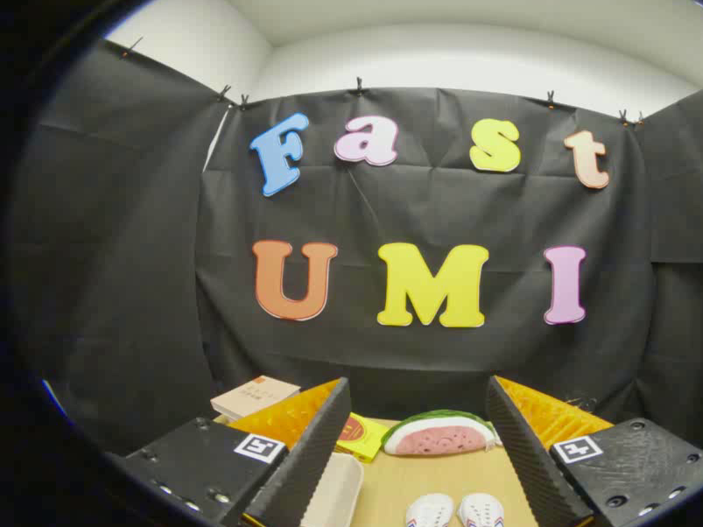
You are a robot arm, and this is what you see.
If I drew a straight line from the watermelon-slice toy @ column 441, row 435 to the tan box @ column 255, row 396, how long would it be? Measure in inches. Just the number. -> 21.3
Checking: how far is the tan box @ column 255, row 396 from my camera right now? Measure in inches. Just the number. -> 28.8
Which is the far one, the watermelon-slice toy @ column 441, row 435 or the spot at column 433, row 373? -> spot at column 433, row 373
